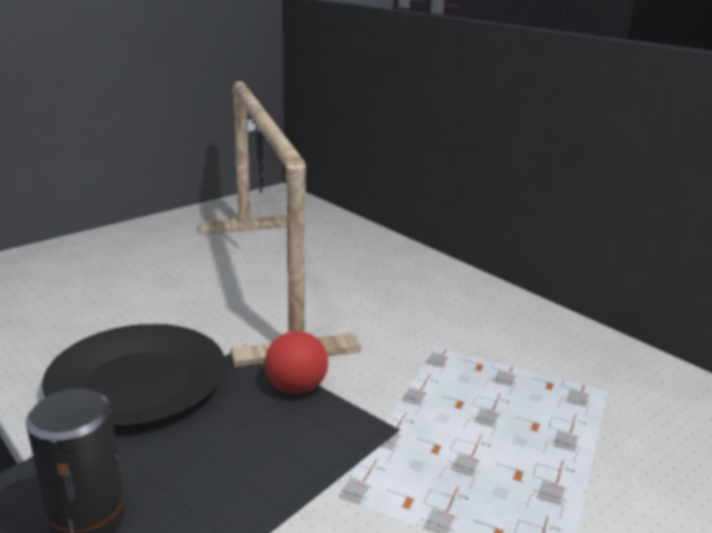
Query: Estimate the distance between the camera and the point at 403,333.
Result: about 93.1 cm
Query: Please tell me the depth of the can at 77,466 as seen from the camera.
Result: about 55.0 cm
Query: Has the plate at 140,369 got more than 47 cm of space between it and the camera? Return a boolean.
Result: true
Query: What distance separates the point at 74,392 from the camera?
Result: about 58.3 cm
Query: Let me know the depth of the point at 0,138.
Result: about 105.5 cm
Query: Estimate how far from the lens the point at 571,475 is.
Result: about 69.8 cm
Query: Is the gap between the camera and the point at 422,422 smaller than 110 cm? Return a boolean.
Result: true
